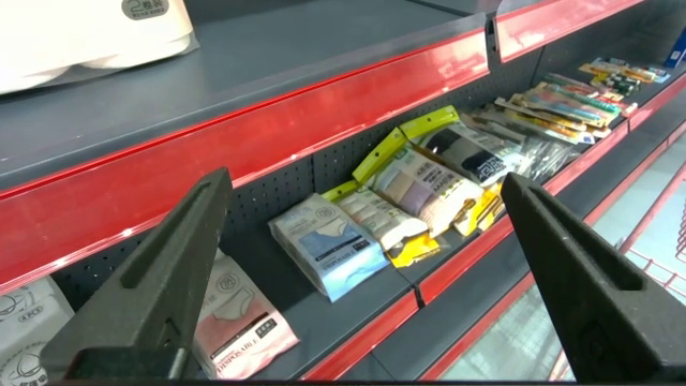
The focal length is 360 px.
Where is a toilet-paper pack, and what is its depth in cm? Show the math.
Location: (332, 247)
Opposite edges: (300, 266), (354, 221)
Size in the image = √((354 - 300)² + (266 - 221)²) = 70 px
Real size ≈ 12.9 cm
Distance from the camera = focal length · real size / size in the image = 360 · 12.9 / 70 = 66.3 cm
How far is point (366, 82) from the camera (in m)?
0.244
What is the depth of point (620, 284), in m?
0.083
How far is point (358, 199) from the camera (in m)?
0.718
